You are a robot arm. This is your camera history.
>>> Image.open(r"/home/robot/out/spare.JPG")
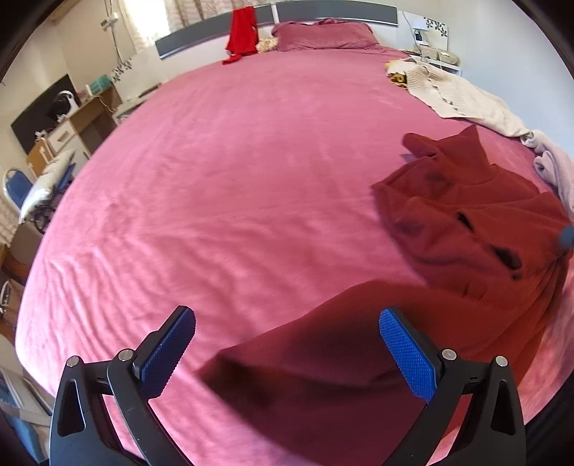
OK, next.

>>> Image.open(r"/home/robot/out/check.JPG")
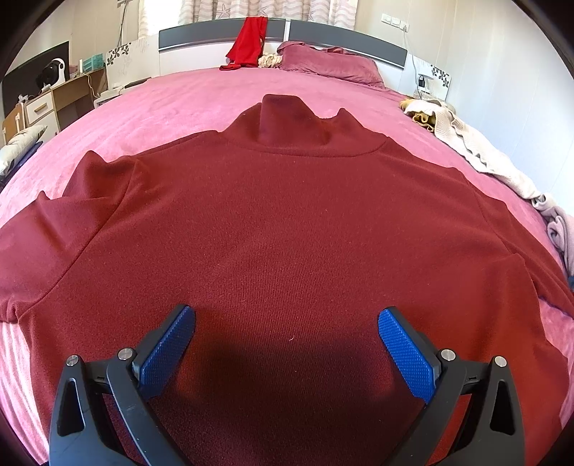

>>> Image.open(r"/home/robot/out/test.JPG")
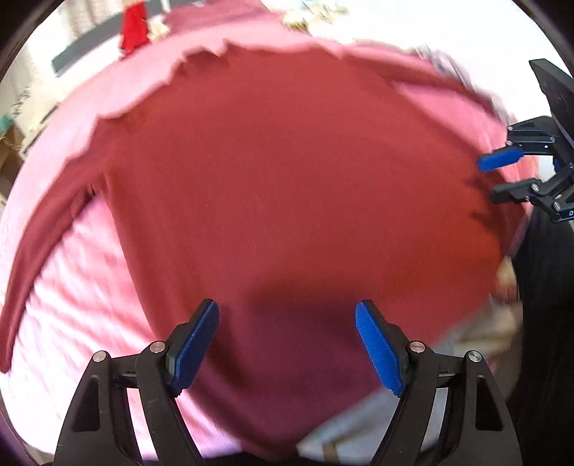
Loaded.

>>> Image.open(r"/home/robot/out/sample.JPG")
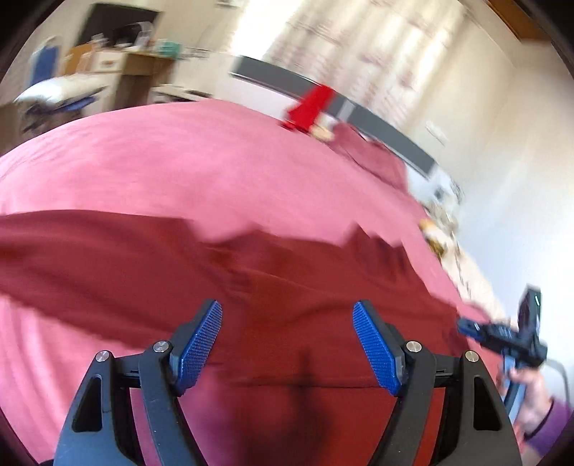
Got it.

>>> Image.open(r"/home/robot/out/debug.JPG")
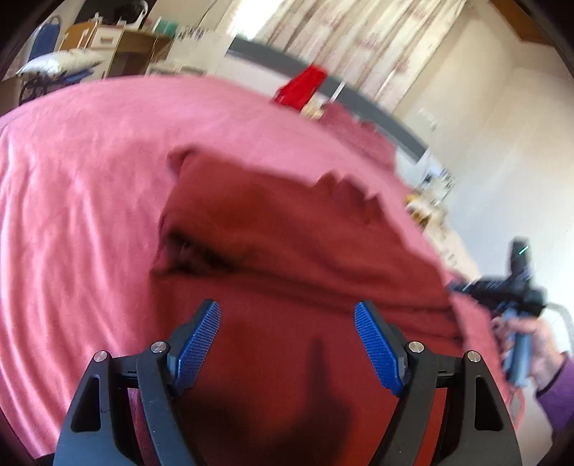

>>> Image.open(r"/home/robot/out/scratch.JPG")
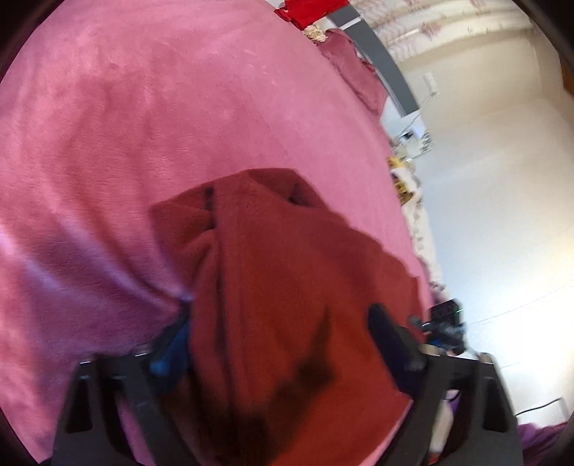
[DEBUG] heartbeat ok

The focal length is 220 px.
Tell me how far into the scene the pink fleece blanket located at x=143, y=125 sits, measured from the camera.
10.7 centimetres
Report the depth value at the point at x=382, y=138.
108.1 centimetres
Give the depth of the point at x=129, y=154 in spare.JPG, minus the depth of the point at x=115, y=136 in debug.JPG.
21.6 centimetres
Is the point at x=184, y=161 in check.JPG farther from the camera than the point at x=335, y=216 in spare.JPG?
no
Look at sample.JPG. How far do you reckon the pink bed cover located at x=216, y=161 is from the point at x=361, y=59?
173.6 centimetres
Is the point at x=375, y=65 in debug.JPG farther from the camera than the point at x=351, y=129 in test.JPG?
yes
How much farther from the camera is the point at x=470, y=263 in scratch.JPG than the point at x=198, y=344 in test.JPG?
116.2 centimetres
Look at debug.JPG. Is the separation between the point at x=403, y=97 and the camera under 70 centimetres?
no
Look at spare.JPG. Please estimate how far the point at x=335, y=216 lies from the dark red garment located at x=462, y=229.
13.0 centimetres
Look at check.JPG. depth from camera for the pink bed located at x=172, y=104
34.1 centimetres
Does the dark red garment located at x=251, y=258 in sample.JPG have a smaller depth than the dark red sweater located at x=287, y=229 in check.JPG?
no
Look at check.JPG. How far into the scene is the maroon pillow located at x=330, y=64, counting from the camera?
102.5 centimetres
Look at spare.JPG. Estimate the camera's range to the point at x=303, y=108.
36.2 centimetres
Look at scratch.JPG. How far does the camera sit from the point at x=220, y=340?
9.7 centimetres
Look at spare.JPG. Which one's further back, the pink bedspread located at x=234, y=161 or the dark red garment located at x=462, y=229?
the pink bedspread
